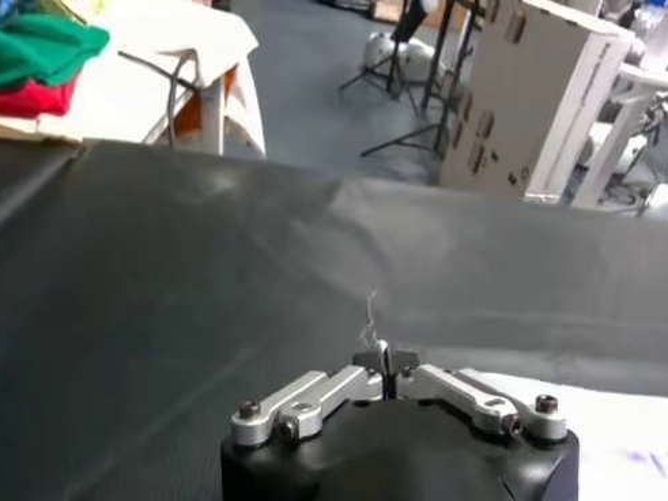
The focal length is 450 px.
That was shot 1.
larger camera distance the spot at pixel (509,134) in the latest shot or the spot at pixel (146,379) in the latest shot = the spot at pixel (509,134) in the latest shot
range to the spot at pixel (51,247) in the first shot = 335 mm
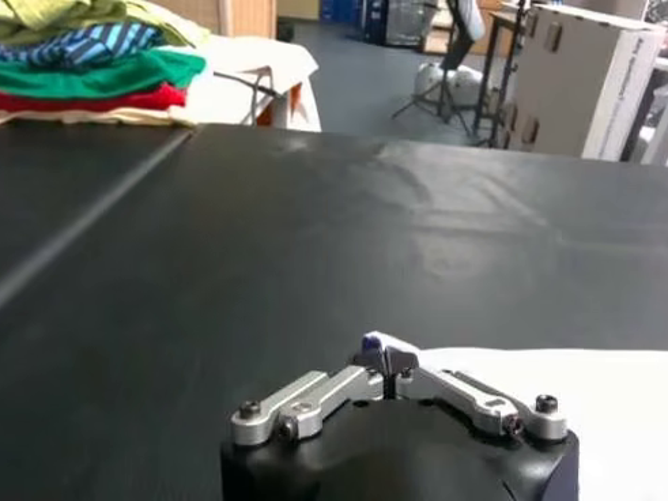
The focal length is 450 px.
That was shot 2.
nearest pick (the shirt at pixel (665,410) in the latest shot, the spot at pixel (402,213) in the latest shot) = the shirt at pixel (665,410) in the latest shot
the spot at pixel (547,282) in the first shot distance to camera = 375 mm
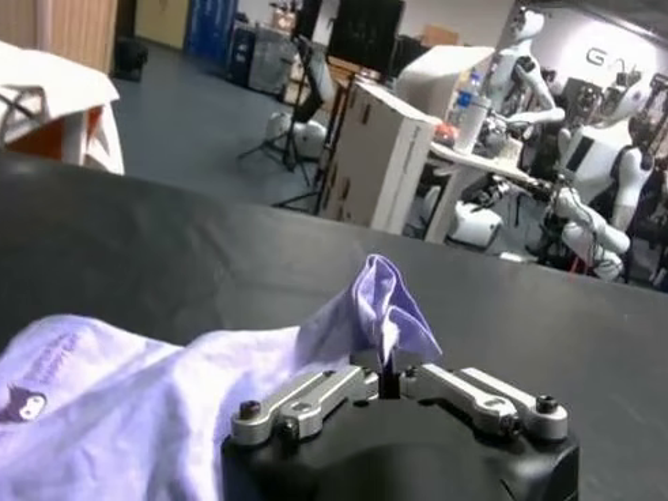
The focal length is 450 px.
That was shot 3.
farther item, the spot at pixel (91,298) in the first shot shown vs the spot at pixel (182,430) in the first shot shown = the spot at pixel (91,298) in the first shot shown
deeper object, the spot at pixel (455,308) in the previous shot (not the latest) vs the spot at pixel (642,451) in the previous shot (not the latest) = the spot at pixel (455,308) in the previous shot (not the latest)
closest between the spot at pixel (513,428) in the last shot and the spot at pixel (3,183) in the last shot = the spot at pixel (513,428) in the last shot
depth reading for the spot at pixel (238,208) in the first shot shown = 411 mm
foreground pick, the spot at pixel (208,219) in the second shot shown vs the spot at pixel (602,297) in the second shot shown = the spot at pixel (602,297) in the second shot shown
